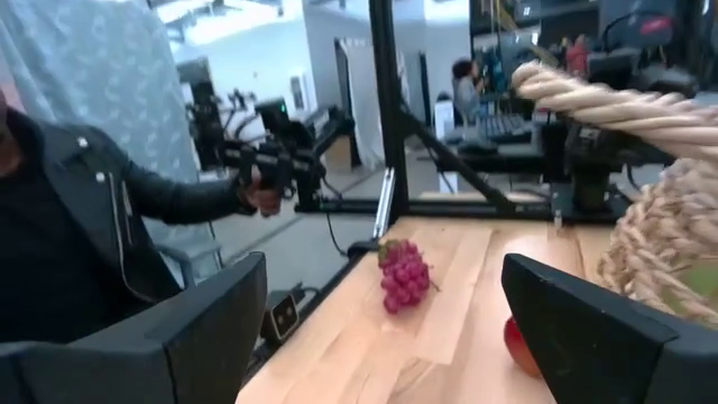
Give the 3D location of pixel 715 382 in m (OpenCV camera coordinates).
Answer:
(0.051, 0.025, 0.052)

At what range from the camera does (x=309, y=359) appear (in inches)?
15.87

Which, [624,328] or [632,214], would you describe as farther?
[632,214]

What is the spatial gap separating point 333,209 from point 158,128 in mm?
1752

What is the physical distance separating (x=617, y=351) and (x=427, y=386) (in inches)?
12.35

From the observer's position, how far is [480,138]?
3.594 feet

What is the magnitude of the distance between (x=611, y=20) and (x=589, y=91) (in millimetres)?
1315

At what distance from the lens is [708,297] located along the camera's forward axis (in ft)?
0.587

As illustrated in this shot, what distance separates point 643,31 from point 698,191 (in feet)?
3.204

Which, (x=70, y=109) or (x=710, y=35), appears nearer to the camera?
(x=710, y=35)

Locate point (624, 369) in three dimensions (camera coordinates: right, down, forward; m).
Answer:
(0.049, 0.030, 0.066)

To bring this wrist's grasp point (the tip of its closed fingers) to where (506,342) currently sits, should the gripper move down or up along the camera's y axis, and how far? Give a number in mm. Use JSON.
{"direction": "down", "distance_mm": 114}

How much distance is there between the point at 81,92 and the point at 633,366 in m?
2.204

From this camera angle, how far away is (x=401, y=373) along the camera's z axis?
0.367 metres

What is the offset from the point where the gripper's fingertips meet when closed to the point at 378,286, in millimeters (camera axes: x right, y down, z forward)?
(22, 100, 424)

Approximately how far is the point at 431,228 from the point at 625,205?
0.342 meters

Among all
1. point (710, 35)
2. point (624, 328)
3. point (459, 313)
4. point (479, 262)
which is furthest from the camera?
point (710, 35)

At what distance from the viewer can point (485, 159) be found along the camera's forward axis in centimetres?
103.2

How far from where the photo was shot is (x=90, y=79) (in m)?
1.744

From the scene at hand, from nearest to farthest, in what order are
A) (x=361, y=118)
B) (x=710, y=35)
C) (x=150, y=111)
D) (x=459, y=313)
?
1. (x=459, y=313)
2. (x=710, y=35)
3. (x=150, y=111)
4. (x=361, y=118)

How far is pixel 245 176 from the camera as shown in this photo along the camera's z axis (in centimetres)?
64.5

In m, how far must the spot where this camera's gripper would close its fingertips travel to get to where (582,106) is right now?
0.091

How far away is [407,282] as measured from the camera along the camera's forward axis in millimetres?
462

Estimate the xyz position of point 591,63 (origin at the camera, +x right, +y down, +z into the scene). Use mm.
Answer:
(336, -203, 513)

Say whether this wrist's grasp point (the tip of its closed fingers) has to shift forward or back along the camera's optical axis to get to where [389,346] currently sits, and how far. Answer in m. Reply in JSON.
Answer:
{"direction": "forward", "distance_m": 0.298}

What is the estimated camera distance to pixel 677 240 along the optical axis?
202mm

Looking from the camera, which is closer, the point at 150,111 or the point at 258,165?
the point at 258,165
